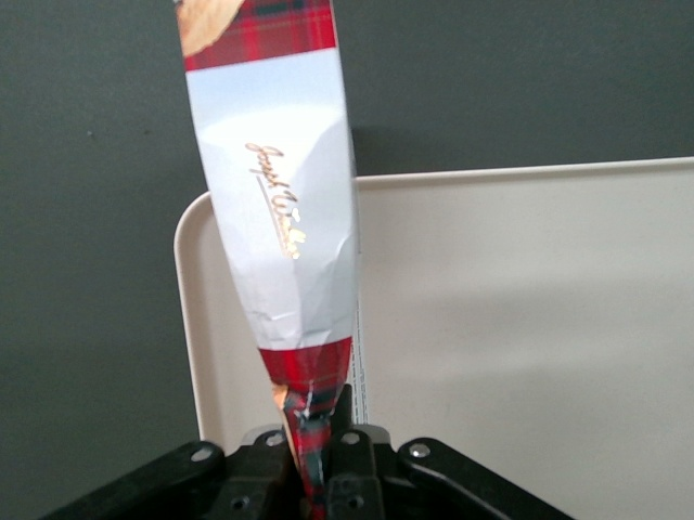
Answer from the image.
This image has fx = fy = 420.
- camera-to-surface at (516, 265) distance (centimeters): 25.2
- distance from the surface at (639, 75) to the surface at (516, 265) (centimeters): 12.7
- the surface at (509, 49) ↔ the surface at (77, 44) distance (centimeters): 23.1
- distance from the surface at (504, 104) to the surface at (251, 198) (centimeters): 18.8
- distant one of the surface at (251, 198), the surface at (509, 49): surface at (509, 49)
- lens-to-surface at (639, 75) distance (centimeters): 23.7
